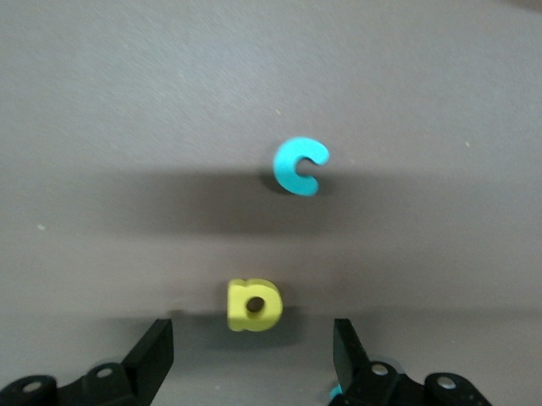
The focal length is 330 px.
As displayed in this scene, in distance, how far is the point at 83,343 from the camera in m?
0.158

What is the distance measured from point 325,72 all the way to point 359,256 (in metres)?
0.088

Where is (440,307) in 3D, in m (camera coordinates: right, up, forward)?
(0.088, -0.053, 0.172)

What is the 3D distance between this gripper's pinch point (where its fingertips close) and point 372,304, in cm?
6.2

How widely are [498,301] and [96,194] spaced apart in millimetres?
208

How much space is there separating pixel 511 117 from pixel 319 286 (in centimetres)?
12.2

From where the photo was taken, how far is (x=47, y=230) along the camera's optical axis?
14.6cm

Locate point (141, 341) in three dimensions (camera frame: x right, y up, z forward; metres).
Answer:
(-0.053, -0.054, 0.131)

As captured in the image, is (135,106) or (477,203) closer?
(135,106)

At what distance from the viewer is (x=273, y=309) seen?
6.25 inches

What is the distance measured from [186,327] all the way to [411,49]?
167mm

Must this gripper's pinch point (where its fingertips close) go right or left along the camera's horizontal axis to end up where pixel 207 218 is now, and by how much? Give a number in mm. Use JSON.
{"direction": "left", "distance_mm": 20}

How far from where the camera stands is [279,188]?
0.151 m

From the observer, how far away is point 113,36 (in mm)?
132

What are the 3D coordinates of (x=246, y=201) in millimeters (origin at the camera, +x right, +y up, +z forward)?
(-13, 2, 151)

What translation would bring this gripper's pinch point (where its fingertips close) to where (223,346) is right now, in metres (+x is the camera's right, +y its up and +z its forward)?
(-0.015, -0.009, 0.001)

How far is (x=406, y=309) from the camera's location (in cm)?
17.0

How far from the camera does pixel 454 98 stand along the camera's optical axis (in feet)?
0.491

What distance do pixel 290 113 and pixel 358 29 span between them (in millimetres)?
46

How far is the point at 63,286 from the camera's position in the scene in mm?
152

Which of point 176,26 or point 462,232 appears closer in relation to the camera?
point 176,26

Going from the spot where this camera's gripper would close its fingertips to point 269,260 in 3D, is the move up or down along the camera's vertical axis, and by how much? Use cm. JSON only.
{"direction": "up", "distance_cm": 3.6}

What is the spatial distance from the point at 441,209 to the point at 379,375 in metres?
0.090

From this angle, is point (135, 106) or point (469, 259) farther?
point (469, 259)

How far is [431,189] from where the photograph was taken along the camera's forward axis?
0.158 metres
